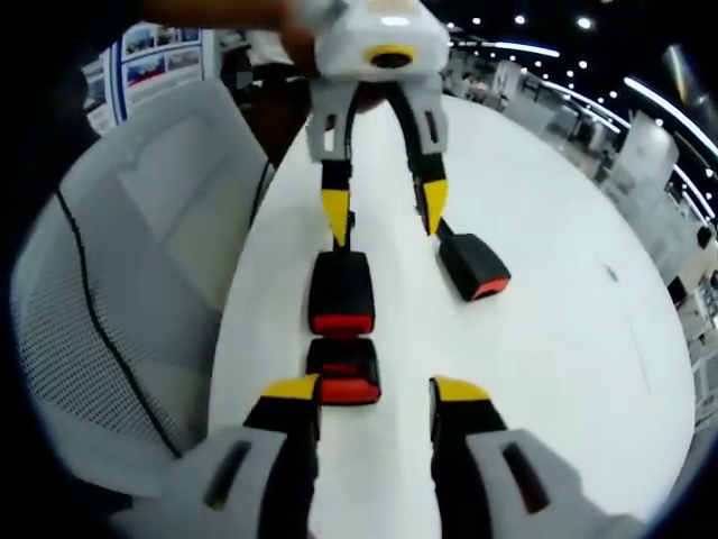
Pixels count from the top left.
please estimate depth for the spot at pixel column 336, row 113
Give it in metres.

0.135 metres

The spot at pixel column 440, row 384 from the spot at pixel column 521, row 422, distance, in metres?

0.130 metres

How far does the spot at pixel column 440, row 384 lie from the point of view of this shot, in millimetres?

96 millimetres

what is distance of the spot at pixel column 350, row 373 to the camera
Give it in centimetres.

13.9 centimetres

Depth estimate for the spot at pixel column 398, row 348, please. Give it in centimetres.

18.0 centimetres

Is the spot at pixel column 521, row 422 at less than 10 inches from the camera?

yes

